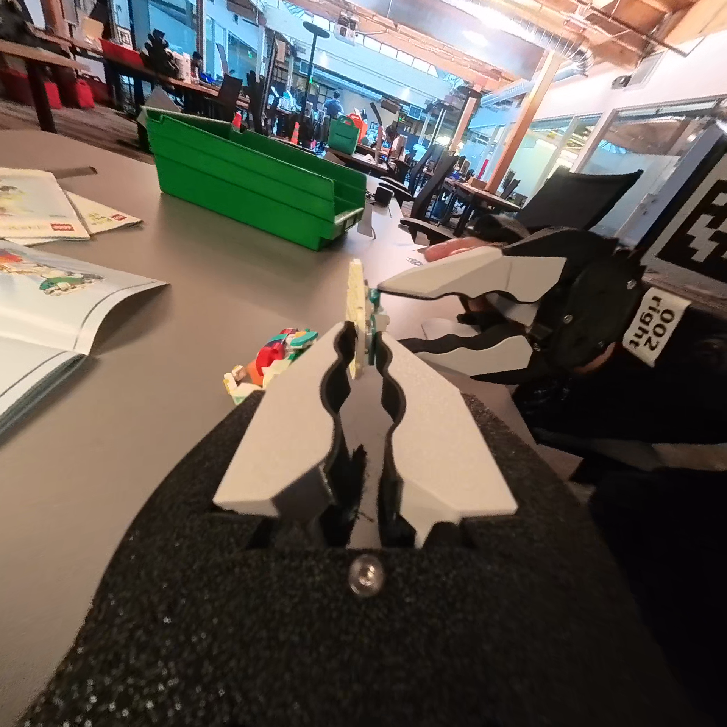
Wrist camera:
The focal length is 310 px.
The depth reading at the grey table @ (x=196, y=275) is 31.4 centimetres.
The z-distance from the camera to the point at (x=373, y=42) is 499.4 centimetres.
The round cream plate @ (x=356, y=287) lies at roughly 14.1 centimetres from the camera.
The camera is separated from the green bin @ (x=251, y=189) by 43.6 centimetres.
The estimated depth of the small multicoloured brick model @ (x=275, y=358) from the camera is 20.4 centimetres.
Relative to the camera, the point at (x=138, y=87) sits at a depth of 345.7 centimetres.
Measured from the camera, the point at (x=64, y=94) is 395.2 centimetres away.
